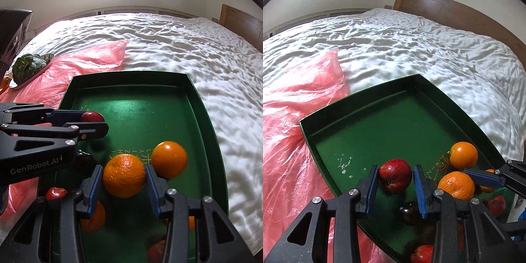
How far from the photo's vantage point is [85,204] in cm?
6.5

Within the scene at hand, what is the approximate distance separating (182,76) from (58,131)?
223mm

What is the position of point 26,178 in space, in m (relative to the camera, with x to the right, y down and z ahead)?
(-0.060, 0.026, 0.048)

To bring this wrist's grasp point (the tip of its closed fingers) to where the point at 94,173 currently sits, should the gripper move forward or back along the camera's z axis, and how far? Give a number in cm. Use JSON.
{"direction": "back", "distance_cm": 3.0}

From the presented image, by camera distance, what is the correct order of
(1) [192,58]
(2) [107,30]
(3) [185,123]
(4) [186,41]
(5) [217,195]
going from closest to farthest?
(5) [217,195]
(3) [185,123]
(1) [192,58]
(4) [186,41]
(2) [107,30]

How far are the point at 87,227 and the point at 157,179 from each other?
0.258 feet

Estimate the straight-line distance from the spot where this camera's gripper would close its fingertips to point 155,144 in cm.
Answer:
5.8

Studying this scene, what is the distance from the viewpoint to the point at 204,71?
0.258 m

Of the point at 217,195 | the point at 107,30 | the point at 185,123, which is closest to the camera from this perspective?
the point at 217,195

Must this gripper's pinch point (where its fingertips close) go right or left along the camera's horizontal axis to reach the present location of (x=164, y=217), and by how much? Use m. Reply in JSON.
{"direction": "right", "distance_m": 0.028}

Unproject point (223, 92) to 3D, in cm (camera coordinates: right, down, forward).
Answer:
(21.5, -9.3, 22.1)

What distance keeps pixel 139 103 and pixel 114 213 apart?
166 millimetres

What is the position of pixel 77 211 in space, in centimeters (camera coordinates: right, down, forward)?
(-3.2, 4.8, 5.9)

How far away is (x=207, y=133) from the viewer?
15.4cm

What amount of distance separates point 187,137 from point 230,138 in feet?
0.260

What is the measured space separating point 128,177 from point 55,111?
10.7cm

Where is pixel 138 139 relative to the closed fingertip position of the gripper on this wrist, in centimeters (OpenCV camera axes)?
(1.6, -3.0, 4.0)

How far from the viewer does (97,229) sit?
0.091 meters

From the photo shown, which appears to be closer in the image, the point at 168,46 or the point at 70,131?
the point at 70,131

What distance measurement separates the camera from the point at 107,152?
0.519 feet

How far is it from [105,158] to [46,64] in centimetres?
37.6

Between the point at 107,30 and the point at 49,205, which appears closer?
the point at 49,205

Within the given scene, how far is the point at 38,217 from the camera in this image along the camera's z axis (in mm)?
42

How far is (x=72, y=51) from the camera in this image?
31.6 cm

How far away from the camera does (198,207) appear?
0.061 meters

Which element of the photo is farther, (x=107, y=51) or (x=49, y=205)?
(x=107, y=51)

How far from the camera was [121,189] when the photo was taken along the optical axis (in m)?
0.098
